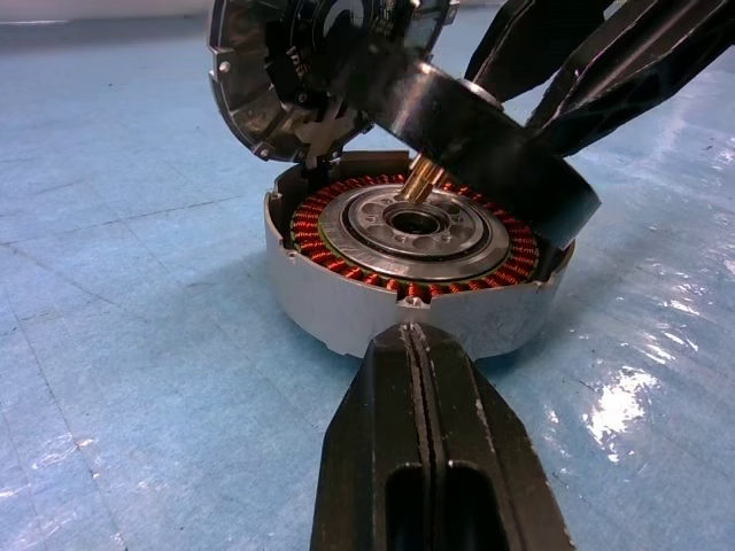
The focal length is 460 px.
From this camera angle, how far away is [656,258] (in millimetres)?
190

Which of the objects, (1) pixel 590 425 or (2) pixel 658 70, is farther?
(1) pixel 590 425

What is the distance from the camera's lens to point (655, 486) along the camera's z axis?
108mm

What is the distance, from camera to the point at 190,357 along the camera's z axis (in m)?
0.131

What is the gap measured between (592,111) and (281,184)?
0.088 meters

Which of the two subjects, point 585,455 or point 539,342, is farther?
point 539,342

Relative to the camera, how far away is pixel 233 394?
12.3 cm

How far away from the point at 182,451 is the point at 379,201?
3.47 inches

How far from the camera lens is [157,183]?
0.690ft

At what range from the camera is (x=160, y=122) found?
0.262 metres

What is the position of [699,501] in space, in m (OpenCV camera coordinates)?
(0.079, 0.053, 0.106)

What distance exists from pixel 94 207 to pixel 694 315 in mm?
240

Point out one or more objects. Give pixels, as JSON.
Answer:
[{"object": "grey copper-wound ring housing", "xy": [402, 287]}]

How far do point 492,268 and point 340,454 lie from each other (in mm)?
75

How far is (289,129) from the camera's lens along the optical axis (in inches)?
5.31

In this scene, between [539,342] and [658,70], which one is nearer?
[658,70]

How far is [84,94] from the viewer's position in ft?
0.937

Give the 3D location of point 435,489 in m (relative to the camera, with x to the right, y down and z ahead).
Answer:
(0.009, 0.028, 0.061)
